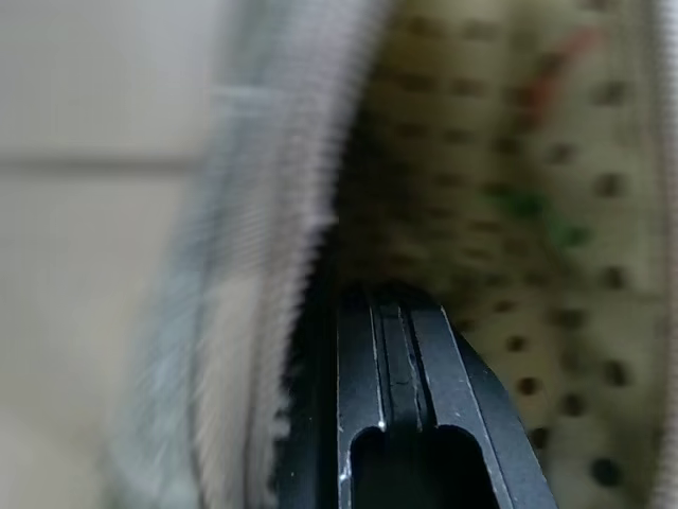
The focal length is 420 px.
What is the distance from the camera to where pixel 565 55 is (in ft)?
0.203

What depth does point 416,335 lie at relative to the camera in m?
0.067

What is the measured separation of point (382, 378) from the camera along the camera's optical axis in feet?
0.193

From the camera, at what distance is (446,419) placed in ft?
0.184

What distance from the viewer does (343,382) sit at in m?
0.057

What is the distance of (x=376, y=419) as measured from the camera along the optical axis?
0.176 feet

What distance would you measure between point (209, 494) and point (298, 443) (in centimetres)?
1.6

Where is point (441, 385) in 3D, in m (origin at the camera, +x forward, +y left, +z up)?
(0.060, -0.015, -0.019)

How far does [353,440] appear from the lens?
0.170 ft

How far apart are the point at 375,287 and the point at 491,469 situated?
1.47 inches

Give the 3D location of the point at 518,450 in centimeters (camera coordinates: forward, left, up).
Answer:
(5.4, -2.4, -2.6)

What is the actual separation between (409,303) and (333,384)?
2.6 centimetres

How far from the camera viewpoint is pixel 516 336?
79 mm

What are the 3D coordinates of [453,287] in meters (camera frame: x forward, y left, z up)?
(0.092, -0.026, -0.007)

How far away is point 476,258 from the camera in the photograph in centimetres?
8.6

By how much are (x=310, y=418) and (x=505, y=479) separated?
25 millimetres
